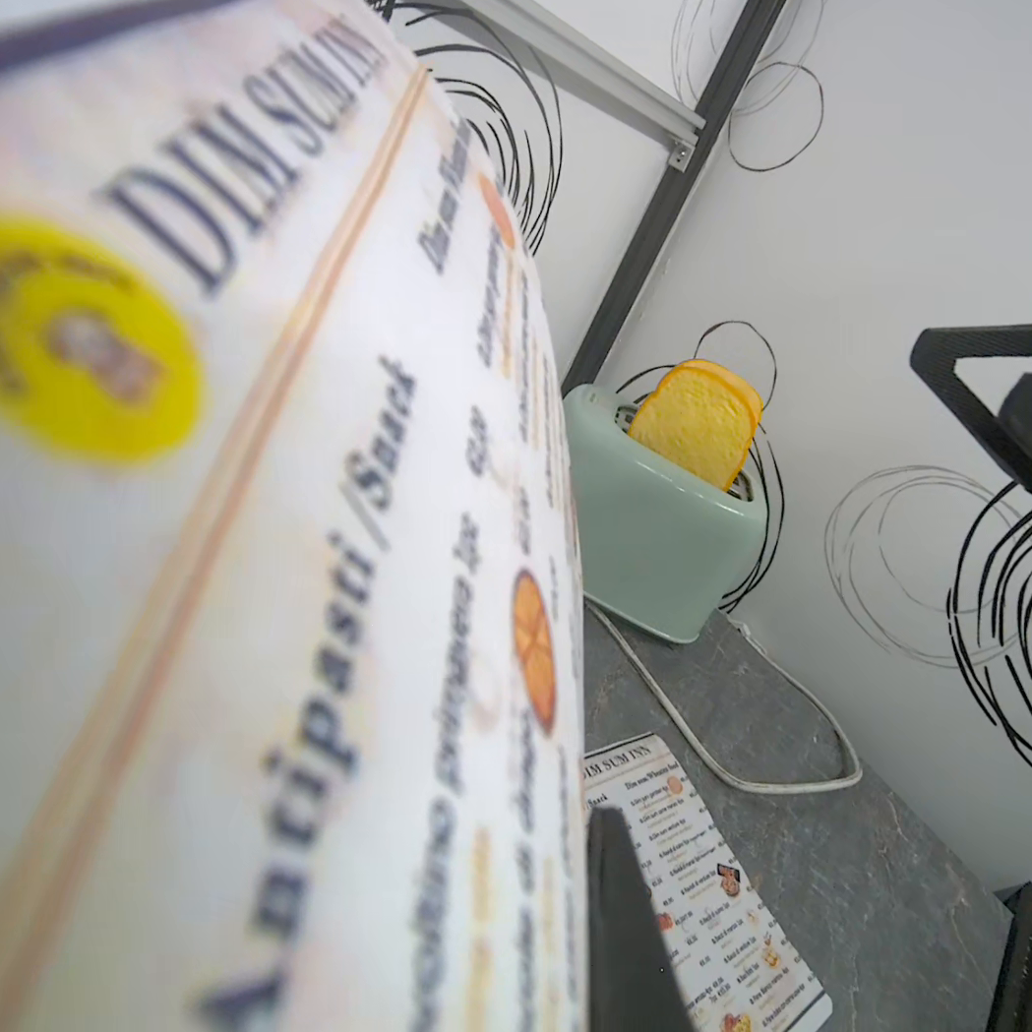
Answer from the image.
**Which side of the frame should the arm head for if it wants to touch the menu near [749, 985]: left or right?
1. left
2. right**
2

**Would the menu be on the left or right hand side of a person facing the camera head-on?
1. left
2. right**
1

